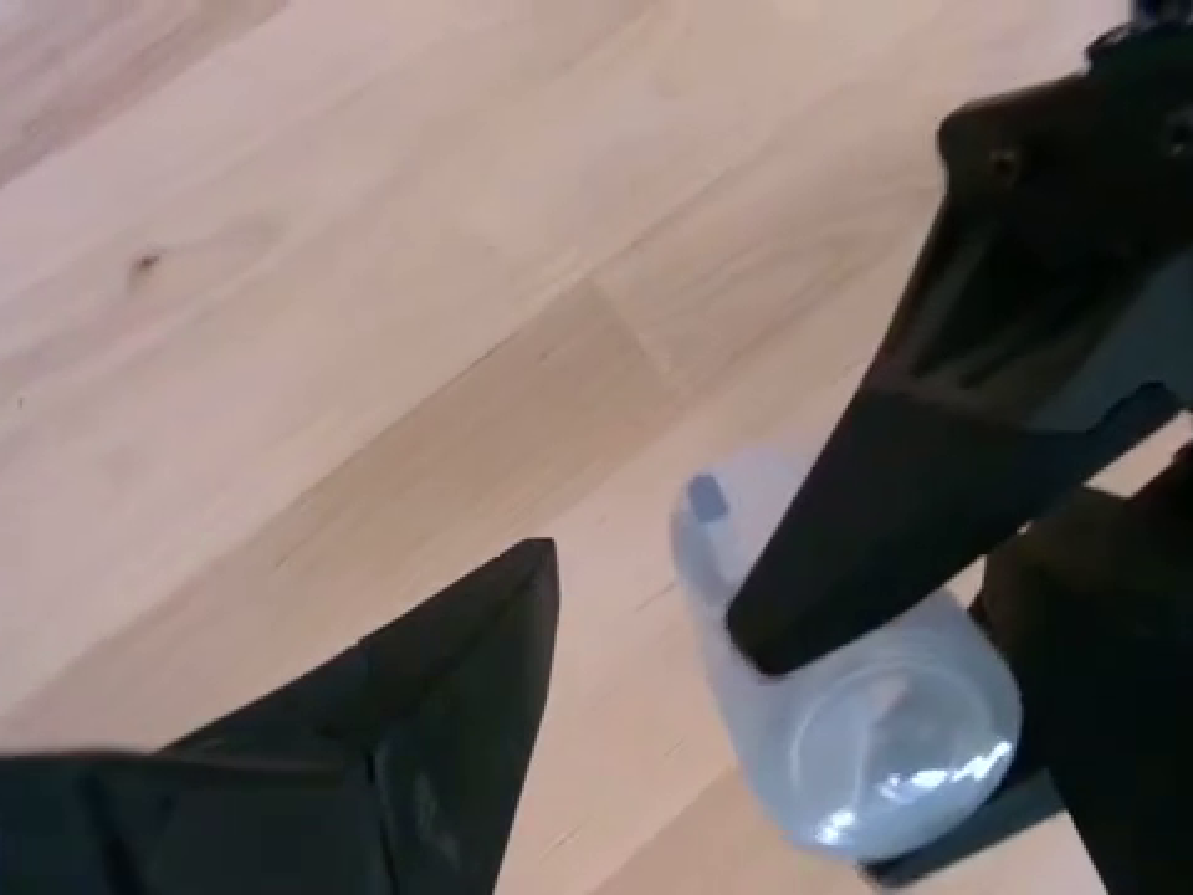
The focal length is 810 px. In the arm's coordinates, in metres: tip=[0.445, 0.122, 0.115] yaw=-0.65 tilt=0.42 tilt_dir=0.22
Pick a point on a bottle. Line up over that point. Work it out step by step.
Bottle: at (878, 734)
Spot straight below the gripper: (777, 582)
Gap right in the picture ≈ 0.003 m
Gap up in the picture ≈ -0.013 m
Picture right, in the arm's axes = (cos(yaw), sin(yaw)) = (cos(-0.65), sin(-0.65)) = (0.796, -0.605)
Picture up, in the arm's axes = (-sin(yaw), cos(yaw)) = (0.605, 0.796)
Move = gap right * picture right + gap up * picture up = 0.003 * (0.796, -0.605) + (-0.013) * (0.605, 0.796) = (-0.005, -0.012) m
Target = tip + move = (0.445, 0.122) + (-0.005, -0.012) = (0.440, 0.110) m
Length of the move = sqrt((-0.005)^2 + (-0.012)^2) = 0.013 m
Lined up before the move (within 0.02 m)? 0.013 < 0.02, so yes
